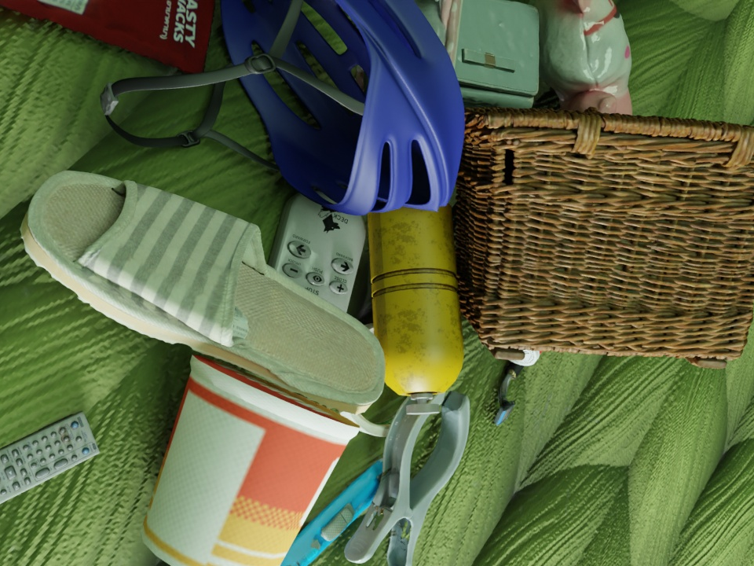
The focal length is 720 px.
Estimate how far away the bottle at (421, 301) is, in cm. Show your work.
Opposite edges: (407, 208), (424, 394)
Physical size across the line of sight ≈ 14.8 cm
Apparent size = √((424 - 407)² + (394 - 208)²) = 187 px
Depth = focal length × physical size / apparent size = 720 × 14.8 / 187 = 57.0 cm
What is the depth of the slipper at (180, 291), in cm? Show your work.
Opposite edges: (26, 213), (384, 355)
Physical size across the line of sight ≈ 26.0 cm
Apparent size = √((384 - 26)² + (355 - 213)²) = 385 px
Depth = focal length × physical size / apparent size = 720 × 26.0 / 385 = 48.6 cm
